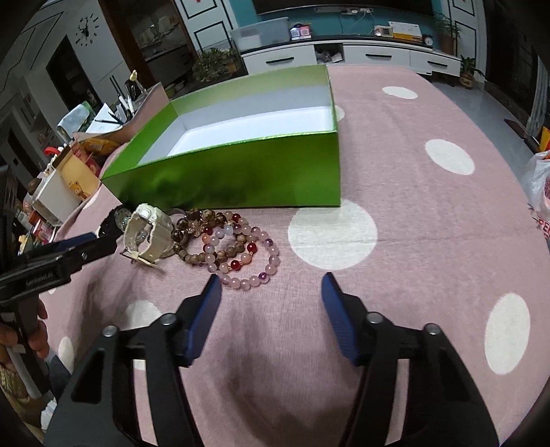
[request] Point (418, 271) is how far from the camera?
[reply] Point (418, 271) lies at roughly 12.5 cm from the camera.
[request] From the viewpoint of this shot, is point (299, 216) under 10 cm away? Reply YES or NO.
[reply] NO
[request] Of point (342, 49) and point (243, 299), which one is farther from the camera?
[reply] Comparing point (342, 49) and point (243, 299), the more distant object is point (342, 49).
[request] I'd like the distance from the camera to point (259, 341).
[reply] The estimated depth of point (259, 341) from the camera is 12.9 cm.
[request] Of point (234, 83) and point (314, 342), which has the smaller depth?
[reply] Comparing point (234, 83) and point (314, 342), the smaller distance from the camera belongs to point (314, 342).
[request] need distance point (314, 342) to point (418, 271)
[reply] Point (314, 342) and point (418, 271) are 9.0 cm apart.
